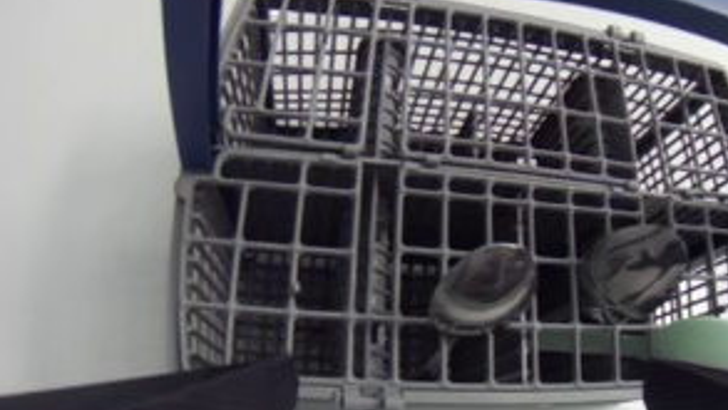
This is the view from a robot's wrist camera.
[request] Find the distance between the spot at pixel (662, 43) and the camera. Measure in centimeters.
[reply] Depth: 37.5 centimeters.
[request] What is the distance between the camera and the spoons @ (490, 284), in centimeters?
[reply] Maybe 14.9 centimeters.
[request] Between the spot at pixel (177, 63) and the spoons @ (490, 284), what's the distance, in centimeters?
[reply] ~9.8 centimeters
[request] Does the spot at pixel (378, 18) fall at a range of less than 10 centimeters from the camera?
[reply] no
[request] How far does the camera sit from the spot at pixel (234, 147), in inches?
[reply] About 6.8 inches from the camera.
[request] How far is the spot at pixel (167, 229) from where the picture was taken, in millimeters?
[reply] The spot at pixel (167, 229) sits about 288 millimeters away.
